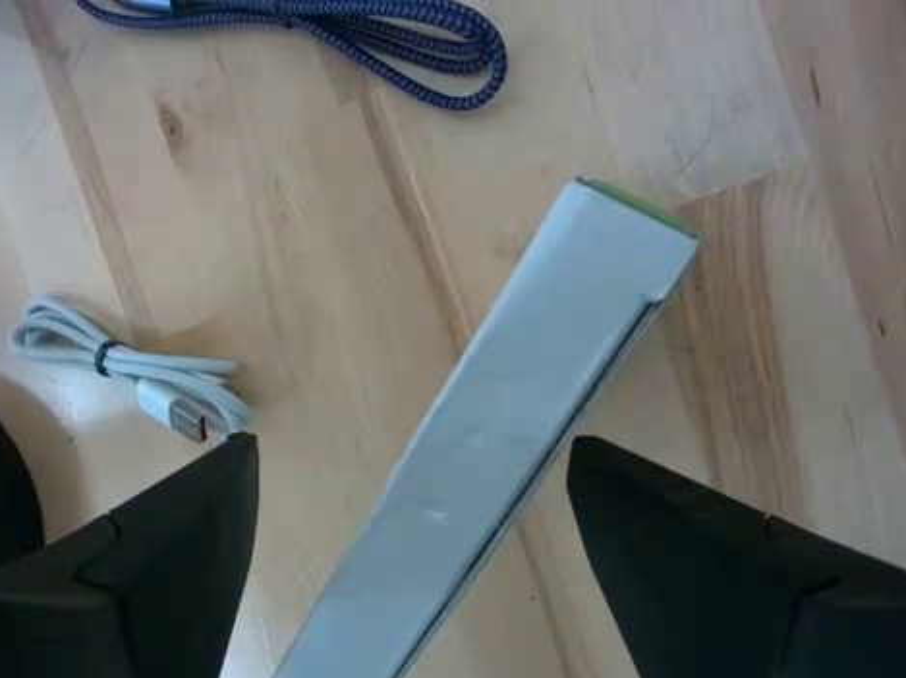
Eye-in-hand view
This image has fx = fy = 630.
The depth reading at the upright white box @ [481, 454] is 0.074 meters.
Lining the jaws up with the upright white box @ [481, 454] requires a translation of 0.004 meters right and 0.019 meters up.
